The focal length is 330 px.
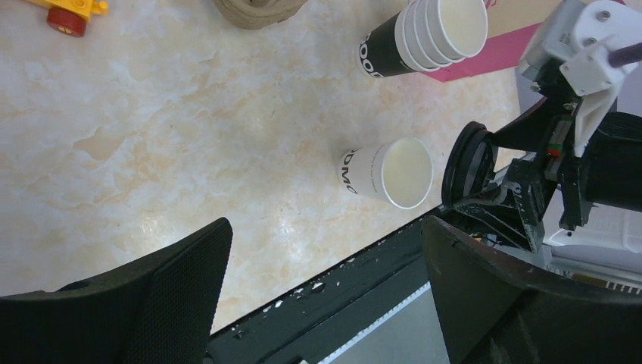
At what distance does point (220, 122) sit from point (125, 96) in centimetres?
9.8

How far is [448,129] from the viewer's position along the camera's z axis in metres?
0.604

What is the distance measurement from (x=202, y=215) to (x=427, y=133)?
0.395 m

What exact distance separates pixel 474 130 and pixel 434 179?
29.1 cm

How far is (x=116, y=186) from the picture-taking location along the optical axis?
1.085 feet

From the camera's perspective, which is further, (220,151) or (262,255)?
(262,255)

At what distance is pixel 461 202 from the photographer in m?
0.299

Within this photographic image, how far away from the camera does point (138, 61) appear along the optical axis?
33.6cm

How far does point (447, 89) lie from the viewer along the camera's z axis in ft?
1.954

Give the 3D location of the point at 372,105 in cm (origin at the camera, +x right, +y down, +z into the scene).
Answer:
(7.0, -11.8, 50.4)

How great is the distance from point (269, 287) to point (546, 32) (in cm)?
38.5

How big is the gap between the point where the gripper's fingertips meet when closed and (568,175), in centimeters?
16.3

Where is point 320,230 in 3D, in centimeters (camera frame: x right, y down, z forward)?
(-0.8, 6.9, 46.5)

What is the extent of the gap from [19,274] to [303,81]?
14.22 inches

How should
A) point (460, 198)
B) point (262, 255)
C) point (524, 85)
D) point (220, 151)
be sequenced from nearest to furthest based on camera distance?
point (460, 198) < point (220, 151) < point (262, 255) < point (524, 85)

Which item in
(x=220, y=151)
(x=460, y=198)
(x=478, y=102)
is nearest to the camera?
(x=460, y=198)

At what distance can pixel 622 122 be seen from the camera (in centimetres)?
21.0

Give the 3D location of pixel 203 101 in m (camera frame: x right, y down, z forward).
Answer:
(-0.141, -0.092, 0.373)

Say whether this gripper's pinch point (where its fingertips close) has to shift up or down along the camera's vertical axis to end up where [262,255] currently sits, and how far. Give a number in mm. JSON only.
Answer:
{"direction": "down", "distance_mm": 74}

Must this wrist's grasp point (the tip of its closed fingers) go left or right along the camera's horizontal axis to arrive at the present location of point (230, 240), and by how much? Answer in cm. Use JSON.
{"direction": "left", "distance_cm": 4.3}

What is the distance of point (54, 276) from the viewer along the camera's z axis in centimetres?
30.8

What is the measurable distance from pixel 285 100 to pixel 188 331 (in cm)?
35.9

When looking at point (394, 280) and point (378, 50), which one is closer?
point (378, 50)

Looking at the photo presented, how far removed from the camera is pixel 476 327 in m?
0.095

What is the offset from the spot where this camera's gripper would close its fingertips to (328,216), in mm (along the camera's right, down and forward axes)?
(3, 30, 321)

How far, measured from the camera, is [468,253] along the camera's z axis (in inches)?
3.95
